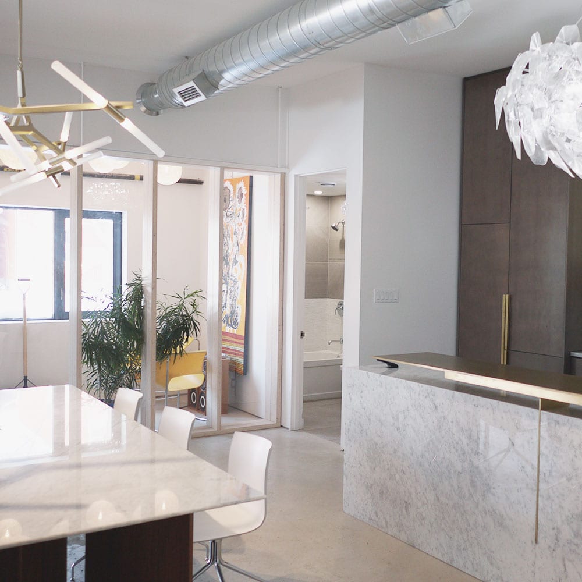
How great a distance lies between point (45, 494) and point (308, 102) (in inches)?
188

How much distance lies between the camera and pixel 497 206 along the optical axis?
5.89 metres

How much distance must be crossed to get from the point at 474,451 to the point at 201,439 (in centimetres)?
329

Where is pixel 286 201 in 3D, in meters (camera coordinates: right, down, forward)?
(-0.04, -0.87, 6.61)

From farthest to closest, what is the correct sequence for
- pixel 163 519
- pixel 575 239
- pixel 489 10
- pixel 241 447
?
pixel 575 239, pixel 489 10, pixel 241 447, pixel 163 519

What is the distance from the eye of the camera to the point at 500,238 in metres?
5.88

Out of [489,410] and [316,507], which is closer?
[489,410]

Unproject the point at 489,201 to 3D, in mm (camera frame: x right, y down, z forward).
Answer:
(1723, -777, 5957)

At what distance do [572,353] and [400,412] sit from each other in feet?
7.07

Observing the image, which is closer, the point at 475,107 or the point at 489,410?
the point at 489,410

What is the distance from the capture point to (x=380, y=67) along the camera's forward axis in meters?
5.73

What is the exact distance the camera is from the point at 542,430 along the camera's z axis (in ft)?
10.2

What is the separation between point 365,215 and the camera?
570 cm

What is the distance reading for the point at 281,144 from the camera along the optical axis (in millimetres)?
6566

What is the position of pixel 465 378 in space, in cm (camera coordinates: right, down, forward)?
(89, 44, 349)

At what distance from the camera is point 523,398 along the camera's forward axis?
3357 millimetres

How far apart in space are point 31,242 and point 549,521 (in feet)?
14.4

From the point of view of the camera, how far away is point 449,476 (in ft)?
11.8

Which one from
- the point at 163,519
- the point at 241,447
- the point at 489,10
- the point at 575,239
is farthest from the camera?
the point at 575,239

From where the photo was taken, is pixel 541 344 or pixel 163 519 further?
pixel 541 344

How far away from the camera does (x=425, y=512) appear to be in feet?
12.3

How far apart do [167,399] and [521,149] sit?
3.78 meters

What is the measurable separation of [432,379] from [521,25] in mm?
2596
